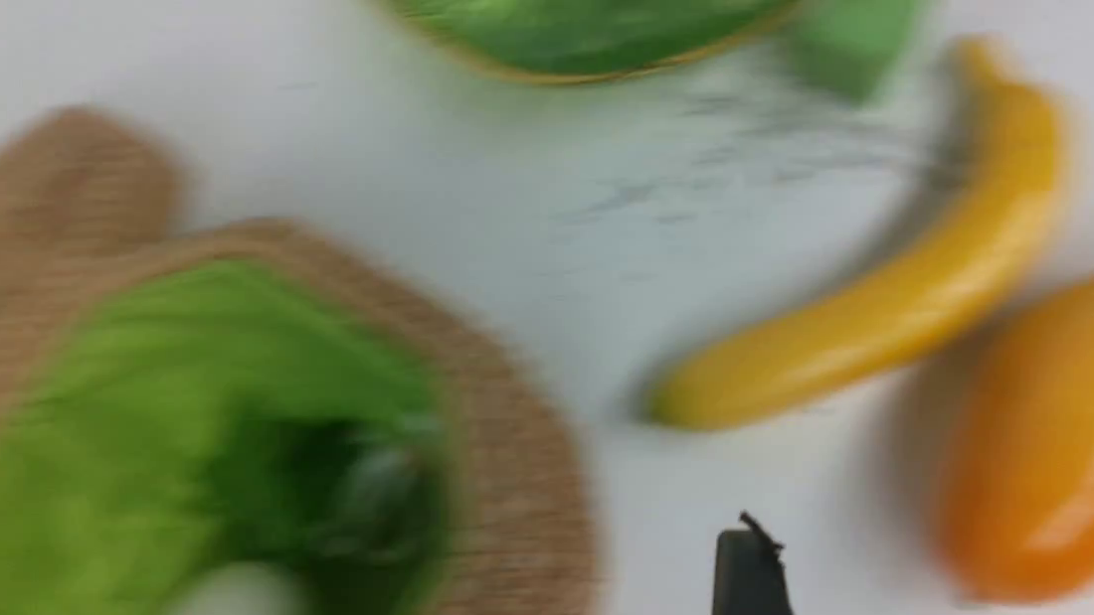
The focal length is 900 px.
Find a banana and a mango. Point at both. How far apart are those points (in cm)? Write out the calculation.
Banana: at (884, 288), depth: about 30.5 cm
Mango: at (1062, 437), depth: about 26.0 cm
Gap across the image: about 6.0 cm
Depth gap = 30.5 - 26.0 = 4.5 cm
Straight-line distance = sqrt(gap across the image^2 + depth gap^2) = sqrt(6.0^2 + 4.5^2) = 7.5 cm
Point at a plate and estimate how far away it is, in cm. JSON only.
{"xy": [575, 39], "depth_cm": 35.7}
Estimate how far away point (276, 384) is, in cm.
28.5
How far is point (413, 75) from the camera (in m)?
0.396
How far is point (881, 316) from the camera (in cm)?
30.0
